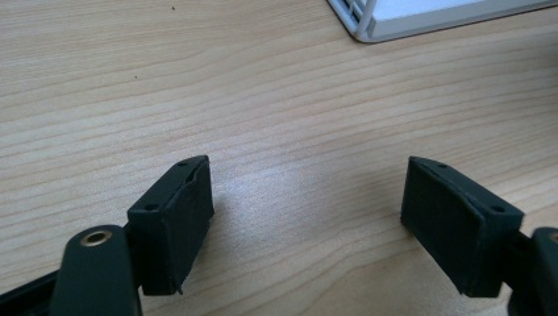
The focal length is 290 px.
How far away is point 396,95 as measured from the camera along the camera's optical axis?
134 millimetres

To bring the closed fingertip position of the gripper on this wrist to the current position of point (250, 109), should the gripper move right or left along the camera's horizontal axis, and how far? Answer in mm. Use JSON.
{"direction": "left", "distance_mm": 22}

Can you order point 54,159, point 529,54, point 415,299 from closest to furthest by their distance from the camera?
point 415,299, point 54,159, point 529,54

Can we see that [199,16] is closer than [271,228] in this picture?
No

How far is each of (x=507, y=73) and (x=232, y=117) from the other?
137mm

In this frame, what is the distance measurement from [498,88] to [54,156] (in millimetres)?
201

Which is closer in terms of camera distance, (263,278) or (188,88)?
(263,278)

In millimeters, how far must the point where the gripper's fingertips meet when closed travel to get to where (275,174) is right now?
11

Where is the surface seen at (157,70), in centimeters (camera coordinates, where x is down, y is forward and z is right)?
(-4.4, 14.2, -6.1)

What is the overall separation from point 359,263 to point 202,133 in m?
0.081

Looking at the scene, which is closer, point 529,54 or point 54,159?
point 54,159

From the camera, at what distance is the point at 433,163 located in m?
0.083

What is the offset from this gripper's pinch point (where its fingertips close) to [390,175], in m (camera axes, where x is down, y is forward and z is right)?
(0.000, 0.000, 0.035)

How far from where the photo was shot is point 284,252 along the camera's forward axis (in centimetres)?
9.9

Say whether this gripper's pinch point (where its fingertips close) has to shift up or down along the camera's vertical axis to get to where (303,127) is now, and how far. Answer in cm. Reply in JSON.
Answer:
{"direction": "up", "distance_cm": 2.1}

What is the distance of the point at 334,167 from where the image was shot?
0.115 meters

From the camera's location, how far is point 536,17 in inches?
6.35

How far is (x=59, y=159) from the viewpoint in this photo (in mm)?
116

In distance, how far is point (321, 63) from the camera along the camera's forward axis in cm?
14.4

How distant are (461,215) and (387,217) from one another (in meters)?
0.039

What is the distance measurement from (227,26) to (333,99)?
75mm

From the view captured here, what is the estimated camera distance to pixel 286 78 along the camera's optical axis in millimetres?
139

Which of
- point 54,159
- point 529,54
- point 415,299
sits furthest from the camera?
point 529,54

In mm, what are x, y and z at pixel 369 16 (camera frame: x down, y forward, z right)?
(-68, 137, 43)

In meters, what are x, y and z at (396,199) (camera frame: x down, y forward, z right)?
(0.016, 0.109, 0.045)

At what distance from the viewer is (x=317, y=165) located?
0.381ft

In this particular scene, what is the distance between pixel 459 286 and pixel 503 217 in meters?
0.020
